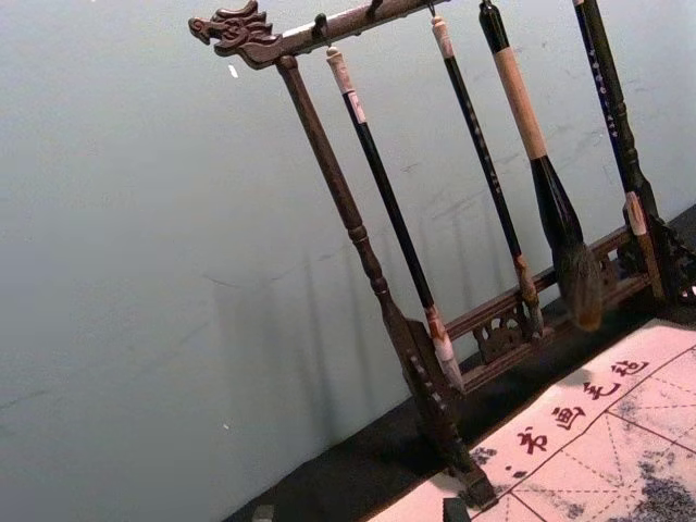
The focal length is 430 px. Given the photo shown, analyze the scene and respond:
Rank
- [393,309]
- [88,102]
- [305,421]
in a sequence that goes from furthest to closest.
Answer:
[305,421], [88,102], [393,309]

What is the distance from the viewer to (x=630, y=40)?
1.456 feet

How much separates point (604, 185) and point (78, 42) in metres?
0.499

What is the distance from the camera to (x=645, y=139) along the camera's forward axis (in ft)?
1.516

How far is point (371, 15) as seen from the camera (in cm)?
23.4

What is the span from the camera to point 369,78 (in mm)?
376

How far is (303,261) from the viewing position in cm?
37.6

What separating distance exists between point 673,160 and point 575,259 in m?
0.346

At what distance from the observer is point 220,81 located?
34.3 cm

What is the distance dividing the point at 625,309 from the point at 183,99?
1.178 feet

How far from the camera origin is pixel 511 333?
277mm

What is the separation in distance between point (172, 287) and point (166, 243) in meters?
0.037

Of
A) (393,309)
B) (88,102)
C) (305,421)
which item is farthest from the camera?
(305,421)

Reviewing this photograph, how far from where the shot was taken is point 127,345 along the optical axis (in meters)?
0.345

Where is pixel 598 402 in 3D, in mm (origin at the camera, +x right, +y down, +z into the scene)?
(137, 82, 233)

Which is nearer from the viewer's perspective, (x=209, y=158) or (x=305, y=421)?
(x=209, y=158)

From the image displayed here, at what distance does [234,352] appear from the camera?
368 mm

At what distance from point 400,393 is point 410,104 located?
27.0 cm

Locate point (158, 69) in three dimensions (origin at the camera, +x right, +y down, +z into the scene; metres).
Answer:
(-0.149, -0.144, 0.330)

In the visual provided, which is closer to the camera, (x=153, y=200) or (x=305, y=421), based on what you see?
(x=153, y=200)

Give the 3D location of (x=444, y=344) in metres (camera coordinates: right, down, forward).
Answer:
(0.056, 0.053, 0.253)

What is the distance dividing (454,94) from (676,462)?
0.323m
